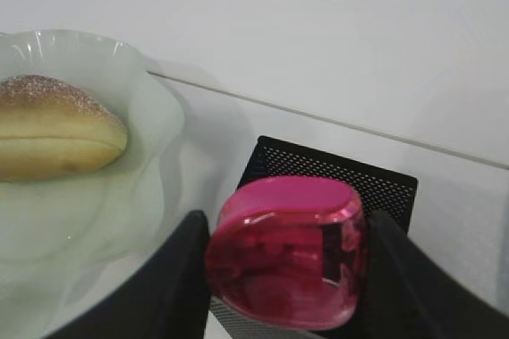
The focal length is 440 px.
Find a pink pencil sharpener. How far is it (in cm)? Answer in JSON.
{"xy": [287, 250], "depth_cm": 10.5}
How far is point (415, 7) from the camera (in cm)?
39.6
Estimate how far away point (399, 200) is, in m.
0.195
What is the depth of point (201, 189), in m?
0.304
